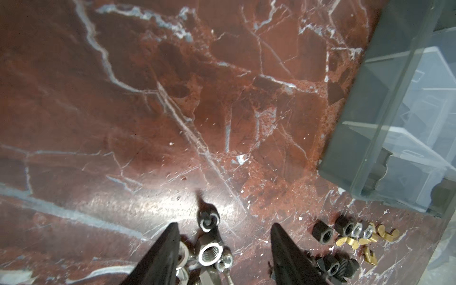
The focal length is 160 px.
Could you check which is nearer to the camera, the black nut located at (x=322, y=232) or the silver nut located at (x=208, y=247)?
silver nut
